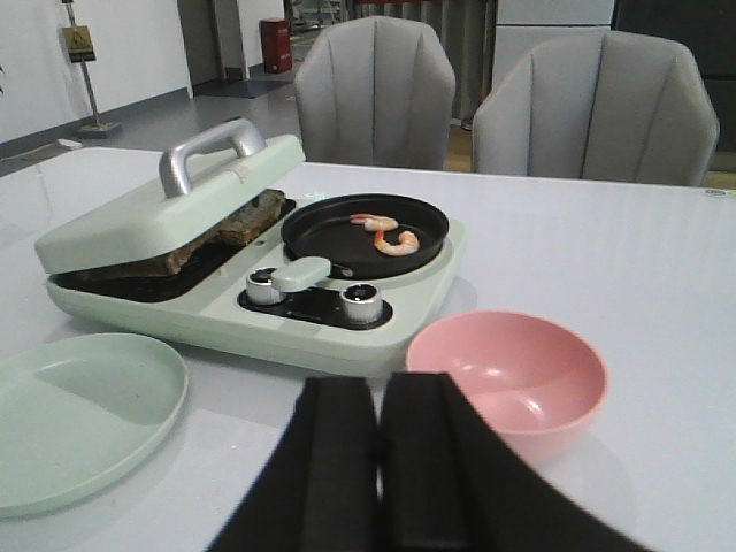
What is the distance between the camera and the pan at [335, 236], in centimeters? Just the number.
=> 58.7
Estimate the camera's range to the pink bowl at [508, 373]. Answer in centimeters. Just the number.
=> 43.8
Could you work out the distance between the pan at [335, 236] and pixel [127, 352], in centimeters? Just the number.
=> 22.5
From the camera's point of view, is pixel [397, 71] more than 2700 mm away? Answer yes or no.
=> no
